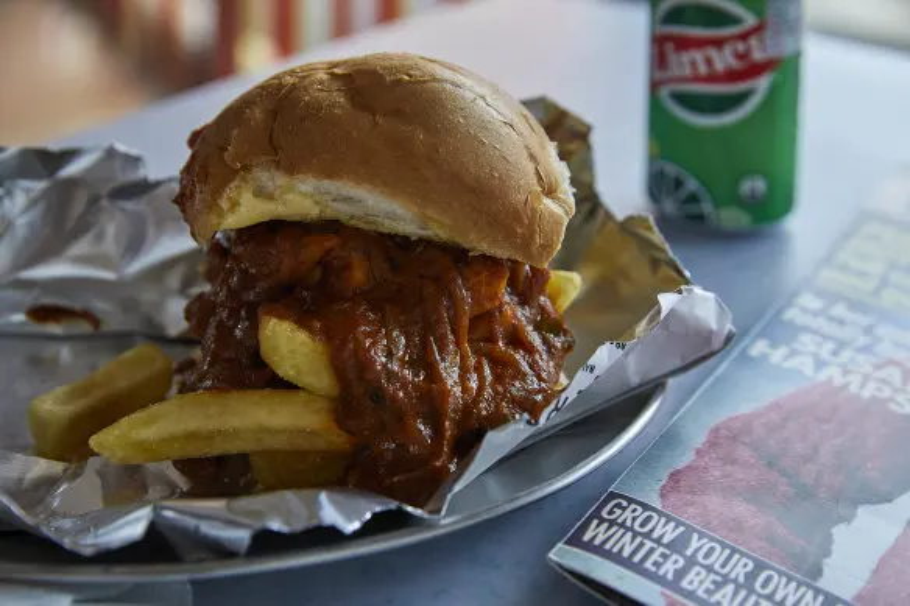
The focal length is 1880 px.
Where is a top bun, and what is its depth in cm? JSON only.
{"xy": [382, 159], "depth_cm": 51.3}
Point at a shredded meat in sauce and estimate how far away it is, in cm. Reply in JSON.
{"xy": [387, 340], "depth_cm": 51.5}
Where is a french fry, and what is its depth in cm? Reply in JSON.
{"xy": [223, 427], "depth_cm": 50.3}
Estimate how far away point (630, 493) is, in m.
0.508
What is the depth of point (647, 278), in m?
0.601
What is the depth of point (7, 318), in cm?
63.1
